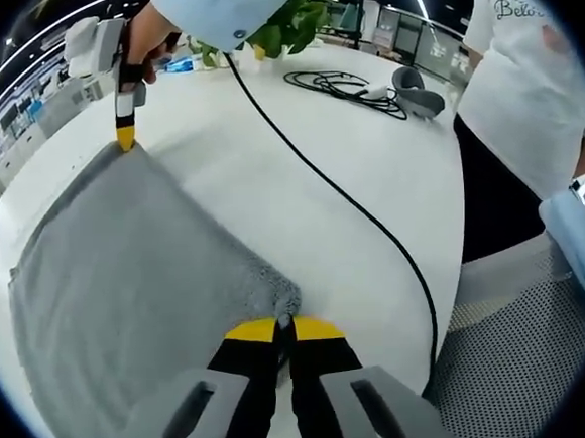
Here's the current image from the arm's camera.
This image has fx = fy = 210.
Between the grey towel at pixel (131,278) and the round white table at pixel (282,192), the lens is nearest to the grey towel.
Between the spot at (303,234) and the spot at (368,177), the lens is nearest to the spot at (303,234).
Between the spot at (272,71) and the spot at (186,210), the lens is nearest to the spot at (186,210).
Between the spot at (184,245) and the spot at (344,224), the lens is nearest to the spot at (184,245).
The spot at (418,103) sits 367 millimetres from the camera.
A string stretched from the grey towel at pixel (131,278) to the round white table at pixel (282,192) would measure 164 millimetres.
